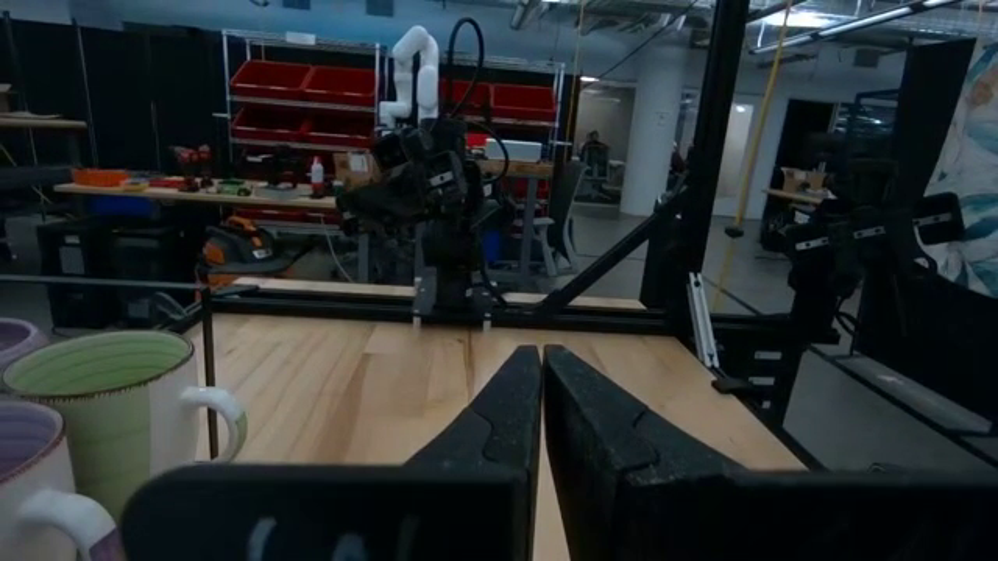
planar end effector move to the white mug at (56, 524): left 7.4 in and down 4.0 in
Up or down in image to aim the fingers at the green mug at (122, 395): down
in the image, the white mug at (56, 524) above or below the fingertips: below
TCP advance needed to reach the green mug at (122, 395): 5.0 in
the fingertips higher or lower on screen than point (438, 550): higher
